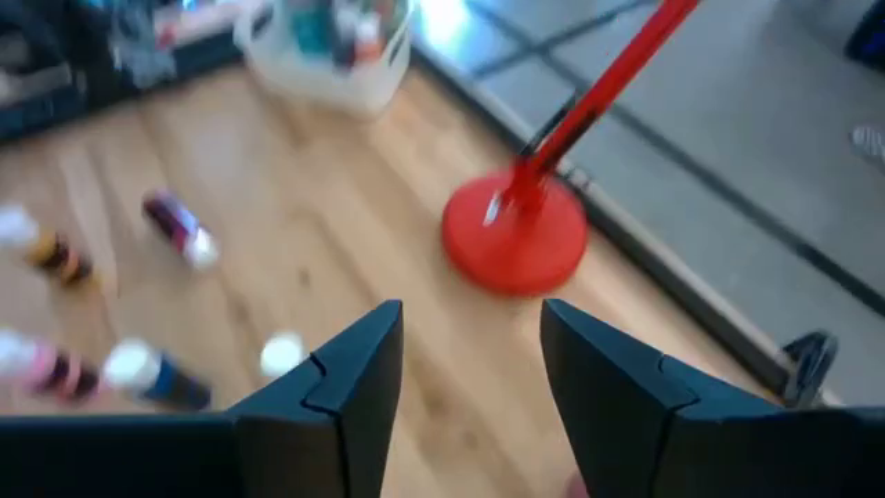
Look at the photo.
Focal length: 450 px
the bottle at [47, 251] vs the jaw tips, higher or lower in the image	higher
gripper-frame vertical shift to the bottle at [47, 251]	down 85 millimetres
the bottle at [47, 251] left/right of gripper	left
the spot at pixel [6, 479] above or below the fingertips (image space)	below
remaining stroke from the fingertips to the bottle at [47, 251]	263 millimetres
